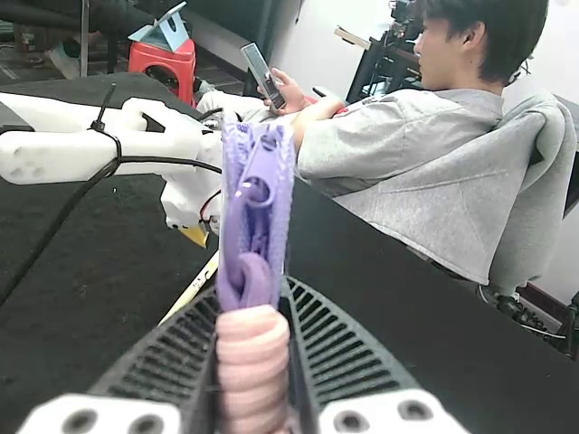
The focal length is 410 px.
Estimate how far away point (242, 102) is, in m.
1.077
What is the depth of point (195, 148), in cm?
32.9
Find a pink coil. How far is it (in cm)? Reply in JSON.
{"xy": [251, 351], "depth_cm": 10.2}
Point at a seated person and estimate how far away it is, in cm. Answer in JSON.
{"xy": [424, 136], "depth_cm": 65.8}
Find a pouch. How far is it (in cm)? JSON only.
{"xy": [251, 214], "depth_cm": 10.9}
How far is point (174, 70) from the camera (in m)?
1.888
